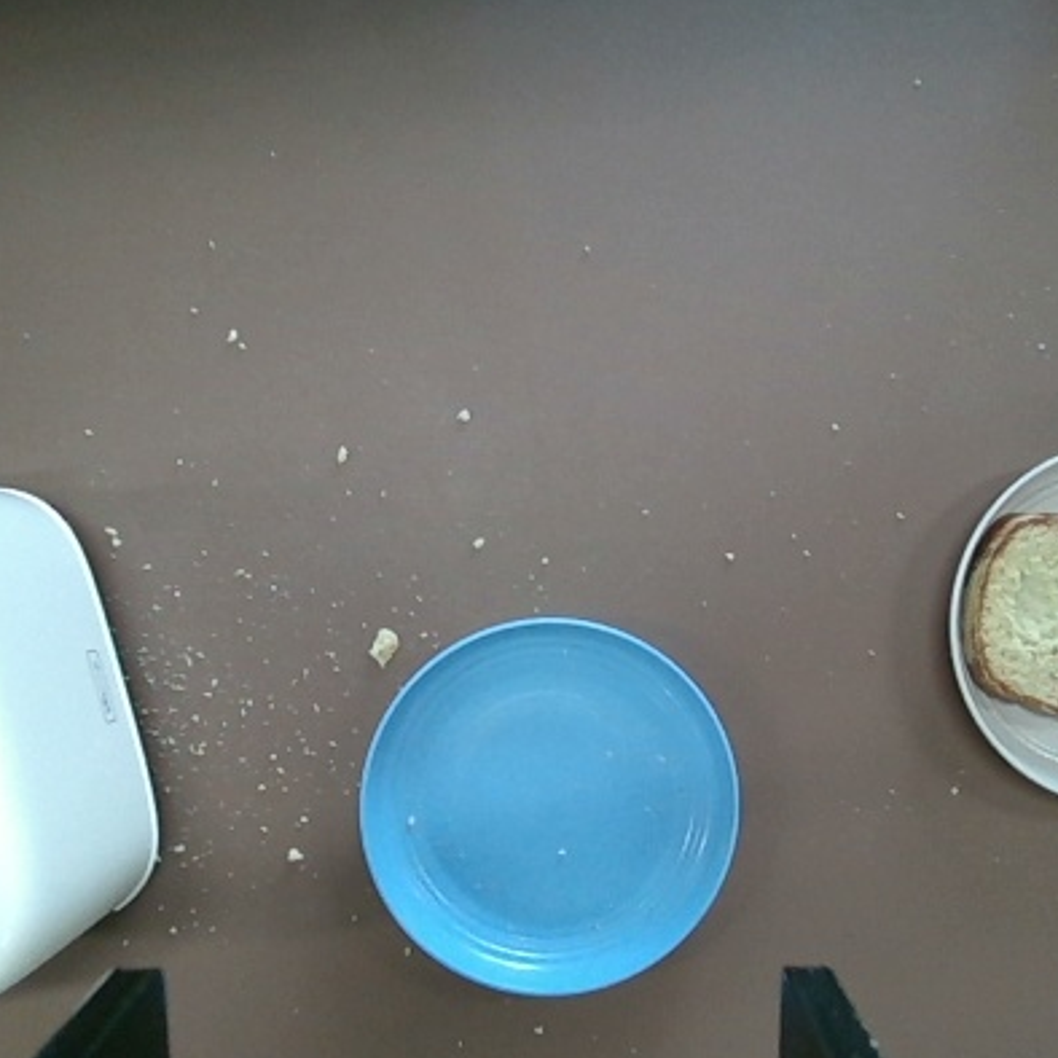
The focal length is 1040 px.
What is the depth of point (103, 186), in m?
0.553
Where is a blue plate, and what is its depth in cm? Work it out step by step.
Location: (549, 788)
Opposite edges: (549, 618), (549, 994)
Span in the image = 994 - 618 = 376 px
Actual span ~ 19.7 cm
Depth = focal length * actual span / span in the image = 1040 * 19.7 / 376 = 54.5 cm
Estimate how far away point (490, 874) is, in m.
0.559
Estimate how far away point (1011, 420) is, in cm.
57.7
